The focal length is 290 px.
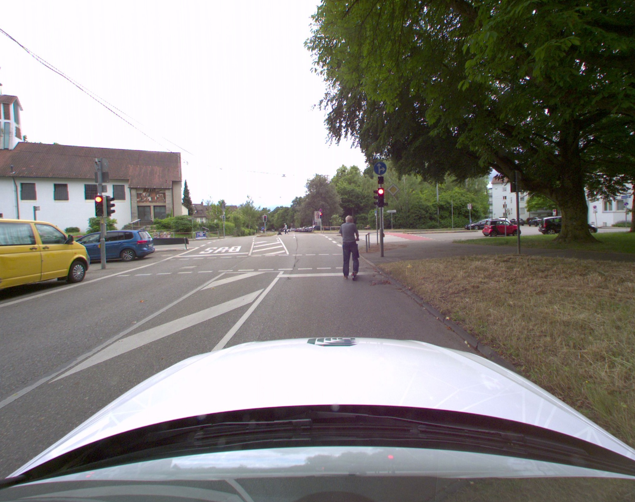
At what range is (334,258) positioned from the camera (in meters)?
13.7

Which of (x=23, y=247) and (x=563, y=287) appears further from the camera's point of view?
(x=23, y=247)

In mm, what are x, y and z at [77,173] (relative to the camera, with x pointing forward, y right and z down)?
(41227, -33270, -10723)

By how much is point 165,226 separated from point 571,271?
41.5 m

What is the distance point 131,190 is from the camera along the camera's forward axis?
42157mm

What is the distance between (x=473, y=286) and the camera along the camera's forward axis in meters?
5.50

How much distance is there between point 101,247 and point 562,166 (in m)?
22.2

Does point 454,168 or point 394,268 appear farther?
point 454,168

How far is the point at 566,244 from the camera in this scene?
12029mm

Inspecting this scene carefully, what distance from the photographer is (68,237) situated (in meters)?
9.20

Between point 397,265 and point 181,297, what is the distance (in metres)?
5.88

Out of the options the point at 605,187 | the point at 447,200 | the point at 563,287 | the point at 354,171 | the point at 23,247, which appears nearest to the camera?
the point at 563,287

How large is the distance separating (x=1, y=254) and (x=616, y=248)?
703 inches

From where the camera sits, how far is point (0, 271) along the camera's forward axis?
7.03 meters

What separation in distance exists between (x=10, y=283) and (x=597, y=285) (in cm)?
1220

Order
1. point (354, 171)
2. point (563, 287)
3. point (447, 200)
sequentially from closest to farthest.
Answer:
point (563, 287), point (447, 200), point (354, 171)

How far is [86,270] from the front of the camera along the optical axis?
9917 millimetres

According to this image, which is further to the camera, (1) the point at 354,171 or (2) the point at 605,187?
(1) the point at 354,171

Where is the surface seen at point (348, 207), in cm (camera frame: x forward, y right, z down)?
(6157, 671, -910)

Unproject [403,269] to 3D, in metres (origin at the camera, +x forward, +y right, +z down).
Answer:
(8.12, 2.39, 0.49)

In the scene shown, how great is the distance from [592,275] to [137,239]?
57.8 feet

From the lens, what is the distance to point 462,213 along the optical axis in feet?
144

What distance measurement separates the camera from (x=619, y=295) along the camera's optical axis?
408 centimetres
